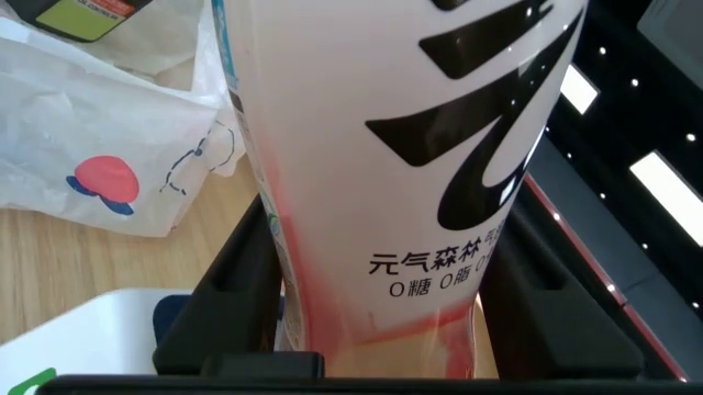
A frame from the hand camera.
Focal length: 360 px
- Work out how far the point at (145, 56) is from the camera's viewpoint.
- Maybe 34.1 cm.
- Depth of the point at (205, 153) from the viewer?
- Depth: 21.2 cm.
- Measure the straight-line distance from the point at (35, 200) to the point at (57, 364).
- Best guess: 7.0 cm.
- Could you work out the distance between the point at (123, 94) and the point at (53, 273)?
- About 12.4 cm.
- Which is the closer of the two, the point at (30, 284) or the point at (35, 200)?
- Closer: the point at (35, 200)
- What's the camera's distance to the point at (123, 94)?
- Around 17.4 cm.
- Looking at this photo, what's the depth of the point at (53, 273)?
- Depth: 21.3 cm.
